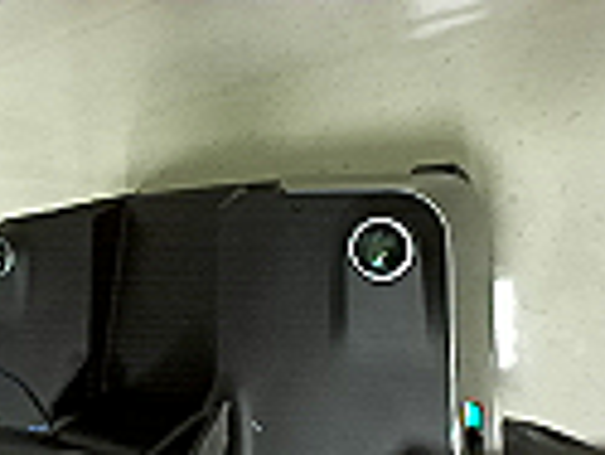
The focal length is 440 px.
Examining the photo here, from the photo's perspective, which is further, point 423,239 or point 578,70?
point 578,70

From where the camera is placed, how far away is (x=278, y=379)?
40.4cm

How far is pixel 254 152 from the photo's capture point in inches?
29.16

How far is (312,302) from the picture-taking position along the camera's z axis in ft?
1.295

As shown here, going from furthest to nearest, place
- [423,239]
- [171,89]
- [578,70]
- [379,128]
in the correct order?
[171,89]
[379,128]
[578,70]
[423,239]

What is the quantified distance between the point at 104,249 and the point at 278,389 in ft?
0.973

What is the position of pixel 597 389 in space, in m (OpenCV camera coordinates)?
(0.369, 0.203, 0.553)

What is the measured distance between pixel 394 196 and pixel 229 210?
0.166 metres

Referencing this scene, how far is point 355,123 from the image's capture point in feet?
2.174

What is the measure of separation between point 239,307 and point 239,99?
1.451 feet

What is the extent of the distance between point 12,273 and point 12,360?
118mm

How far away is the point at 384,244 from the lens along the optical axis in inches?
14.15

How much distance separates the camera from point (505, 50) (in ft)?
1.891

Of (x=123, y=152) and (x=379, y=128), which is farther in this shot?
(x=123, y=152)

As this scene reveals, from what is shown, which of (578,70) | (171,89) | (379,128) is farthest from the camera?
(171,89)

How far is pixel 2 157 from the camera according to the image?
41.36 inches

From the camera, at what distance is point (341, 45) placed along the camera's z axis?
0.668 metres

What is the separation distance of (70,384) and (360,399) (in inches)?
14.24

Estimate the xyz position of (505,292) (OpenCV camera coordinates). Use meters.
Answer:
(0.271, 0.087, 0.589)

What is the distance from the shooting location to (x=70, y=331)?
53.9cm

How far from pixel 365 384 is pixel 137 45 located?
0.772 metres

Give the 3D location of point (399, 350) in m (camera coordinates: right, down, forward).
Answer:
(0.080, 0.102, 0.362)

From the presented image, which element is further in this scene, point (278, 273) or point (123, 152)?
point (123, 152)
